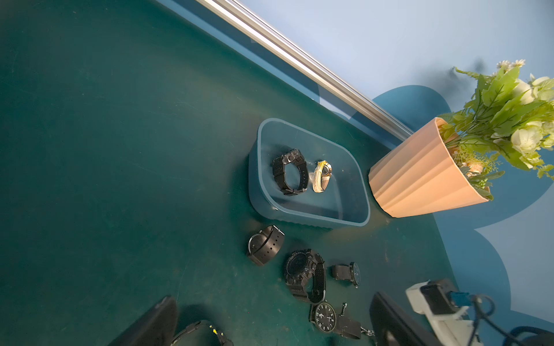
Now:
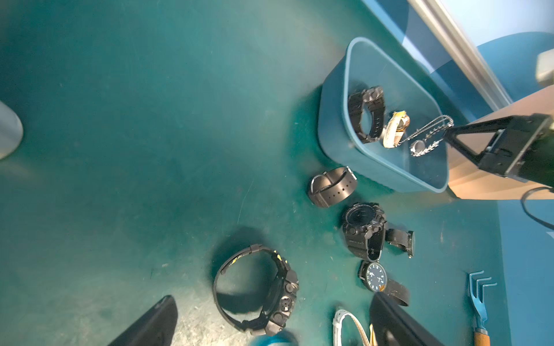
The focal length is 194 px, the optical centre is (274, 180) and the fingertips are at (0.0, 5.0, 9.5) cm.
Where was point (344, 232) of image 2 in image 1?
[286, 282]
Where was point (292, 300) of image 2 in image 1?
out of view
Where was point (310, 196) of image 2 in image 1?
[248, 257]
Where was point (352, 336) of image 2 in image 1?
out of view
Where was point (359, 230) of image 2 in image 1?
[296, 279]
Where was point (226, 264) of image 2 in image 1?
out of view
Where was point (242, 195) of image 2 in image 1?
[179, 275]
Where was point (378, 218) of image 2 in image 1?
[310, 265]
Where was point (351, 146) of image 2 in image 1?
[274, 208]
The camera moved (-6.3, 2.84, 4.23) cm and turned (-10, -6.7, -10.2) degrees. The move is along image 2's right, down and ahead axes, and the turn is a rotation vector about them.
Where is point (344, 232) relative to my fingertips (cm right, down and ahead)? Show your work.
Match in image 1: (286, 282)
Lens distortion: small
Without the rotation = (286, 282) rotated by (10, 6.7, 10.2) degrees = (293, 245)
Parallax in x = 293 - 344 = -51 px
Pixels from centre = 293 - 274 = 19 px
Depth = (focal length * move right - pixels from centre * move ahead) / parallax = (194 * (-6.3) - 19 * 4.23) / (-51) = (-1222.2 - 80.37) / (-51) = -1302.57 / (-51) = 25.5 cm
Right of the camera ~ 9.3 cm
Down from the camera ~ 6.4 cm
Offset = (right, down, depth) - fingertips = (9.3, 6.4, 25.5) - (0.0, 5.0, 9.5) = (9.3, 1.4, 16.0) cm
Is that point where the fingertips would close? no
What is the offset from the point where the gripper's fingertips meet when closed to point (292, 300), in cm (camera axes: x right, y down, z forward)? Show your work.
Match in image 1: out of view, so can't triangulate
Estimated depth ~ 17.1 cm
Right of the camera ~ 1.6 cm
Down from the camera ~ 9.9 cm
Offset = (right, down, depth) - fingertips = (1.6, 9.9, 17.1) - (0.0, 5.0, 9.5) = (1.6, 4.9, 7.6) cm
Is that point where the fingertips would close? no
